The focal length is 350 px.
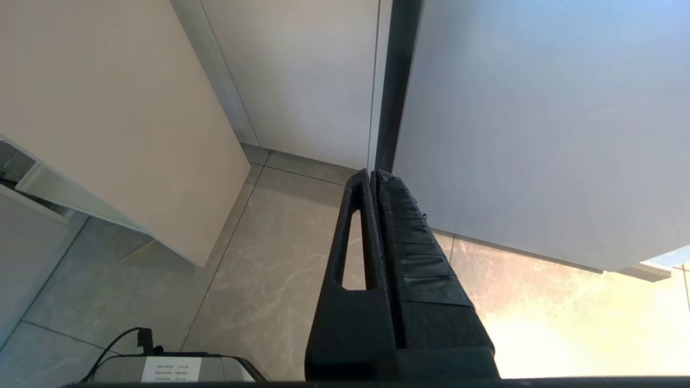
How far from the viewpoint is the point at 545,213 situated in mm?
696

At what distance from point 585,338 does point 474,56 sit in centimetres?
74.3

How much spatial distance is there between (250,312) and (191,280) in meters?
0.174

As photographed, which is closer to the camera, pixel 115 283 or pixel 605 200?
pixel 605 200

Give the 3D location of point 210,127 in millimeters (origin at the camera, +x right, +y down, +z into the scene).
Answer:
(-280, -137, 709)

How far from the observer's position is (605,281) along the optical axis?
861mm

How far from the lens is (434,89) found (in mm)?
502

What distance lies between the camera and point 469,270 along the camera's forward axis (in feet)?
2.828

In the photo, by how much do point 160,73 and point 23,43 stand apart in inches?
7.56

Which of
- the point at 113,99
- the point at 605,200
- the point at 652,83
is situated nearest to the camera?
the point at 652,83

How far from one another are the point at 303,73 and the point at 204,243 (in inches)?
17.91

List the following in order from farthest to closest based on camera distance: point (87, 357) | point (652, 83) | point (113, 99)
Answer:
point (87, 357), point (113, 99), point (652, 83)

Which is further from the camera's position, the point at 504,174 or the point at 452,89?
the point at 504,174

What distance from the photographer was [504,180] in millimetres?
638

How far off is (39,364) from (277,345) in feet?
1.820

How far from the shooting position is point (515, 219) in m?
0.745

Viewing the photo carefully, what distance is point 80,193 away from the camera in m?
0.811

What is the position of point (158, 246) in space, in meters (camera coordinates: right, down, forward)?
(-0.494, 0.135, 0.906)

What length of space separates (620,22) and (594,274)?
716 mm

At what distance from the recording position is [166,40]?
1.759 feet

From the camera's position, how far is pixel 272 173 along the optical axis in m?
0.976

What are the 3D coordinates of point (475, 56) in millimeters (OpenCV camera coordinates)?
(160, -173, 438)

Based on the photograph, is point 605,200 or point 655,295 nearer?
point 605,200
